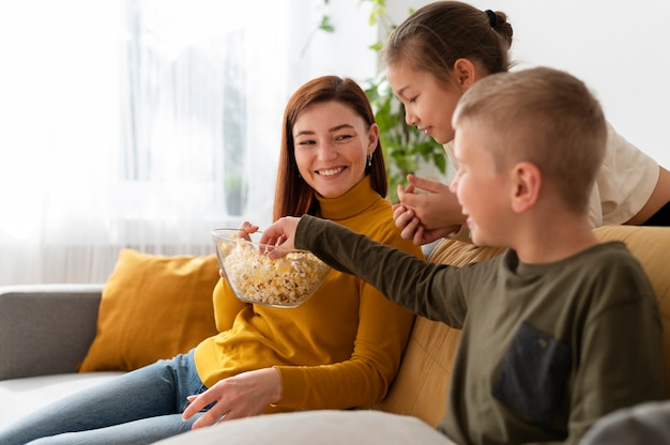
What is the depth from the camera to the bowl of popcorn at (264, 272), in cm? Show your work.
Edge pixels: (211, 232), (324, 280)
Physical size across the line of sight ≈ 23.7 cm
Apparent size = √((324 − 211)² + (280 − 232)²) = 123 px
Focal length ≈ 810 px
Depth = focal length × physical size / apparent size = 810 × 23.7 / 123 = 156.1 cm
